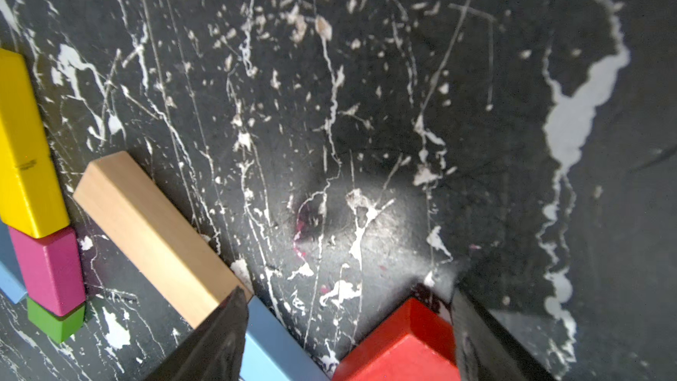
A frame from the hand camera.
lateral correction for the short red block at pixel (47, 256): left
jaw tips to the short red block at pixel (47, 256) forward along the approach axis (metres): 0.043
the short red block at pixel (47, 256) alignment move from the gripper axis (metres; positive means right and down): -0.174, 0.026
